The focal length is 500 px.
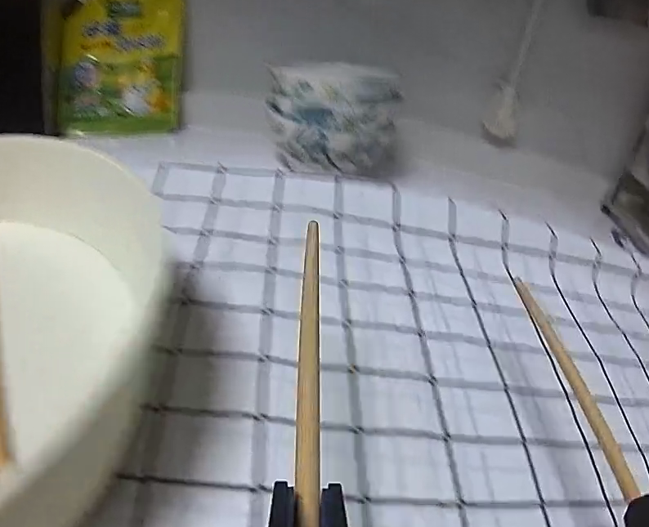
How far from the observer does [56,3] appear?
403mm

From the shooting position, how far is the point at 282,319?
0.285 meters

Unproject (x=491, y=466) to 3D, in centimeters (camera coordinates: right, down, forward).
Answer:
(8.5, 9.8, 22.5)

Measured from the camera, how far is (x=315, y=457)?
12.7 centimetres

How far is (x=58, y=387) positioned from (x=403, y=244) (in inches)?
10.61

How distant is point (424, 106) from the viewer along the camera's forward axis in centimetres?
54.3

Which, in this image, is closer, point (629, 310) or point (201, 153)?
point (629, 310)

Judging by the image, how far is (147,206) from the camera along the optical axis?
0.210 meters

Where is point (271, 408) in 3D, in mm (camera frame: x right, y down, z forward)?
(-25, 68, 230)

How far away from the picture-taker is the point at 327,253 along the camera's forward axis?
353 millimetres

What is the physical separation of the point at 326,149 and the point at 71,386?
0.295 metres

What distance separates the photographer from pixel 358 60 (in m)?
0.512

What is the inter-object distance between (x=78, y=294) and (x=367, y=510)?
0.178 m

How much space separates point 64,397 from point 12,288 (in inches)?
3.48

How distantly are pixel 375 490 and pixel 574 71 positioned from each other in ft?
1.751

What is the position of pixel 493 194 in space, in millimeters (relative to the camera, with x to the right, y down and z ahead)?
(186, -82, 534)

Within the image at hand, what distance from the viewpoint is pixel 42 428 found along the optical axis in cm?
17.0

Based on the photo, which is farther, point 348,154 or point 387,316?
point 348,154

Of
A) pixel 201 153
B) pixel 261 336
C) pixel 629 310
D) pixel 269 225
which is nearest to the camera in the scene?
pixel 261 336

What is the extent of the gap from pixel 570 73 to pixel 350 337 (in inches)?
17.85

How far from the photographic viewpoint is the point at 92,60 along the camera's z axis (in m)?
0.457

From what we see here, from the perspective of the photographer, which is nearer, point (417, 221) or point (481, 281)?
point (481, 281)

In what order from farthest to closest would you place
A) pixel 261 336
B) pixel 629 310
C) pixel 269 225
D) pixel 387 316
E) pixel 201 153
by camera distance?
pixel 201 153 > pixel 629 310 > pixel 269 225 > pixel 387 316 > pixel 261 336
